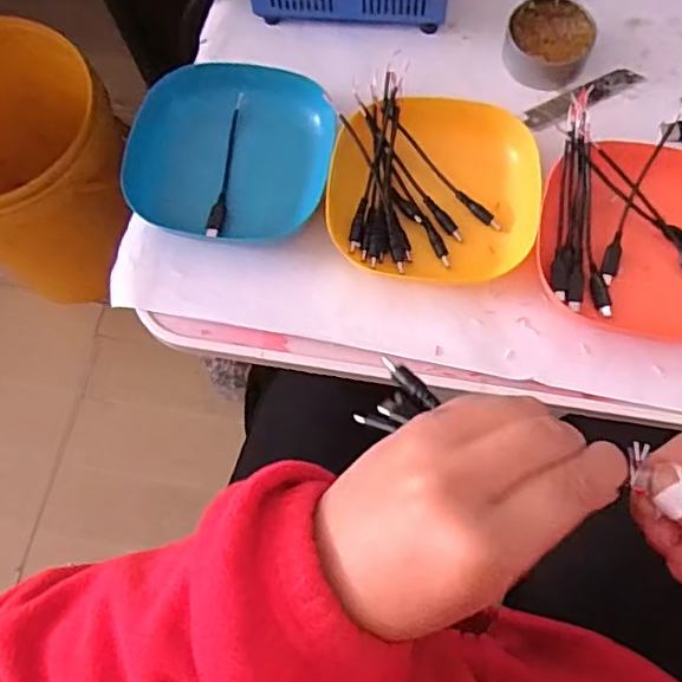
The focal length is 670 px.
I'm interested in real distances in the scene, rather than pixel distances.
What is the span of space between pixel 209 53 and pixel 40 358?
0.805 m

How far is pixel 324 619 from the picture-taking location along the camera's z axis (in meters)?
0.232

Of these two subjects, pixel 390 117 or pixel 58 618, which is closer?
pixel 58 618

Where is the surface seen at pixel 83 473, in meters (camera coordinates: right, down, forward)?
(-0.355, 0.184, 0.941)

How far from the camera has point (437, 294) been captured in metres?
0.448

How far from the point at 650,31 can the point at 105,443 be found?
32.33 inches

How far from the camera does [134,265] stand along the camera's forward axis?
1.546ft

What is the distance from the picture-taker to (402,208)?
0.461 meters

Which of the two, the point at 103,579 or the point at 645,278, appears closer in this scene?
the point at 103,579

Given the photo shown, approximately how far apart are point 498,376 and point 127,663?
0.268 metres

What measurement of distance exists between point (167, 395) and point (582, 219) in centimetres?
70.5

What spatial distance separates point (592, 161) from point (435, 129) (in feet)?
0.359

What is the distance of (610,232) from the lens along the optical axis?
44.4 cm

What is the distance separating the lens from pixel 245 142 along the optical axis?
1.634ft

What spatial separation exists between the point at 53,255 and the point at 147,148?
0.439 metres

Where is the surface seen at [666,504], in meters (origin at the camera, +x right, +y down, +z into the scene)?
(0.117, 0.059, 0.236)

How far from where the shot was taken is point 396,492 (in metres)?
0.226

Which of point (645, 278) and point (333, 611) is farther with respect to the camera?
point (645, 278)

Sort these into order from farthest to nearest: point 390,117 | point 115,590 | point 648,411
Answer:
point 390,117, point 648,411, point 115,590

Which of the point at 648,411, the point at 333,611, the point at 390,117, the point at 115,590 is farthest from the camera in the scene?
the point at 390,117

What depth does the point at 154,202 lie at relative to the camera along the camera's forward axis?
0.473 meters

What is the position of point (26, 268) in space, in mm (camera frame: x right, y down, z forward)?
(-394, -90, 863)

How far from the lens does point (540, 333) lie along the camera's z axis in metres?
0.434
